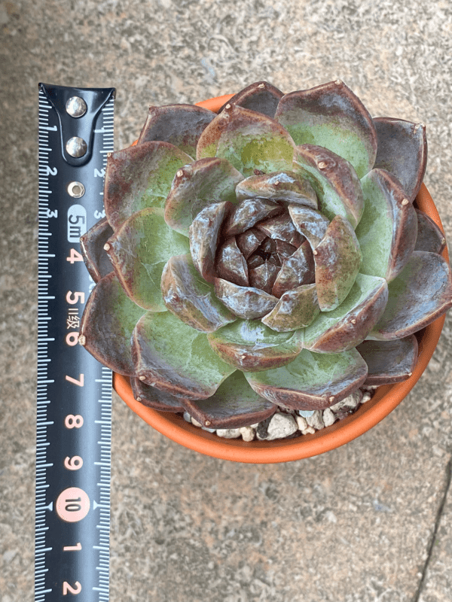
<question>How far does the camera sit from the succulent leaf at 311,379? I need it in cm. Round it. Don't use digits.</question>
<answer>twenty-one centimetres</answer>
